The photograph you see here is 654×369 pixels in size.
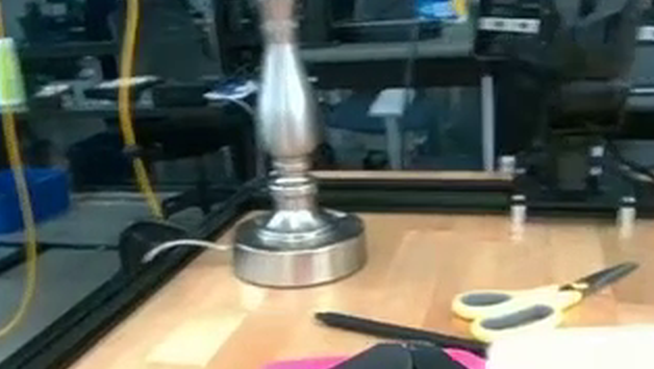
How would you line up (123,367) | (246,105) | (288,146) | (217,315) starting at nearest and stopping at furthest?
(123,367) → (217,315) → (288,146) → (246,105)

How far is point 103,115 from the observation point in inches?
91.28

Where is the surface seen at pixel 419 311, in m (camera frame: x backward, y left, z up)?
(-0.532, -0.074, -0.102)

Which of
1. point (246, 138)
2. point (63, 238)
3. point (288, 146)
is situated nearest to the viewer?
point (288, 146)

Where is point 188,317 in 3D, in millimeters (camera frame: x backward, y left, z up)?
(-549, 115, -110)

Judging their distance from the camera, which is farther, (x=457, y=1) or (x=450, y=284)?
(x=457, y=1)

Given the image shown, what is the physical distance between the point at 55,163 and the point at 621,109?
3.739 meters

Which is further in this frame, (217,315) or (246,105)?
(246,105)

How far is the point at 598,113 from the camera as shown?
0.675m

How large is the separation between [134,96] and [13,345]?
103.9 centimetres

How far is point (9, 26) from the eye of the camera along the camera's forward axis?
12.949 feet

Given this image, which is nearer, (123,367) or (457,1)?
(123,367)

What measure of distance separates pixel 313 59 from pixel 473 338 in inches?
30.55

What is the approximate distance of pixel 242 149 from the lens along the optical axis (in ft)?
7.841

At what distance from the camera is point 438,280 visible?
590mm

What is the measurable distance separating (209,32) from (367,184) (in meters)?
3.018

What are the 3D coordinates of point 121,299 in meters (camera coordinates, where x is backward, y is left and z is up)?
(-0.566, 0.175, -0.098)

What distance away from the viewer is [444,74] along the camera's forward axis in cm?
110.2

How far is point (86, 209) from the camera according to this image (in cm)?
393.0

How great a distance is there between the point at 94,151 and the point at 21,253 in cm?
77.8

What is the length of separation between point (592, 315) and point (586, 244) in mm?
158

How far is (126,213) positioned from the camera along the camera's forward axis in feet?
12.592

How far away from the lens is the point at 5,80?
244.6 cm
